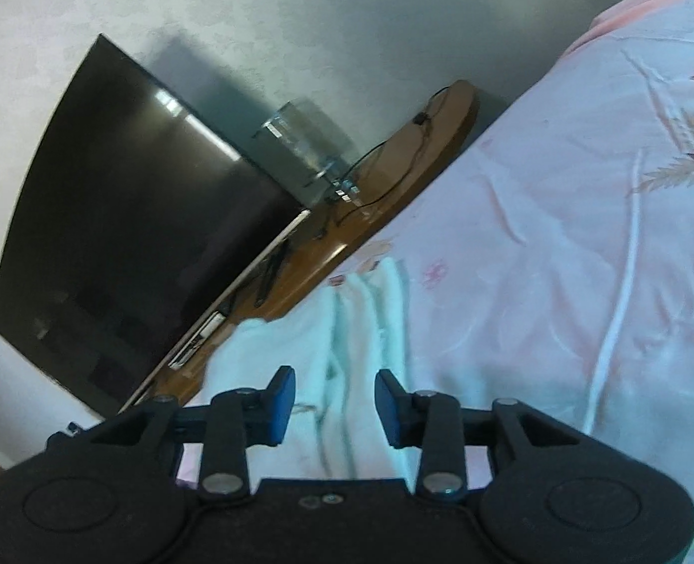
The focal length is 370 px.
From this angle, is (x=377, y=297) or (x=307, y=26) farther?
(x=307, y=26)

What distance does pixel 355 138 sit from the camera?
983mm

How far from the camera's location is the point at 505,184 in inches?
10.58

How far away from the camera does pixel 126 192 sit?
0.760 metres

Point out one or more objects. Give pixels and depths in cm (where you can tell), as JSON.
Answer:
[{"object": "bedspread", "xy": [569, 275], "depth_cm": 17.1}, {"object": "glass vessel", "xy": [309, 135]}, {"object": "curved wooden cabinet", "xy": [394, 175], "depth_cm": 75.2}, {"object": "dark television", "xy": [144, 220], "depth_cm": 79.9}]

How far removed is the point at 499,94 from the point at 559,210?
0.919m

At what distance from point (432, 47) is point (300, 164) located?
50.3 centimetres

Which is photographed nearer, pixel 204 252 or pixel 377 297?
pixel 377 297

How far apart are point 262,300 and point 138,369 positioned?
572 mm

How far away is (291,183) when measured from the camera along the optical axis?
901 mm

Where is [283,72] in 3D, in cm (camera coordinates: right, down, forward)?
(-16.7, -57.3, 88.1)

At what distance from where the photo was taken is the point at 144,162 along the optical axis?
73.1cm

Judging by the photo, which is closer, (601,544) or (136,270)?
(601,544)

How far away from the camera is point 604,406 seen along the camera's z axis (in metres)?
0.115

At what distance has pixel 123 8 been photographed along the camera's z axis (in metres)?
0.716

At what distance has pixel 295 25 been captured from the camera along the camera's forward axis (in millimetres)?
818

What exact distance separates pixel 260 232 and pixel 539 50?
968 millimetres

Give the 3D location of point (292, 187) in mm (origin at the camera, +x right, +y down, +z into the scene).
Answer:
(-136, -238, 902)
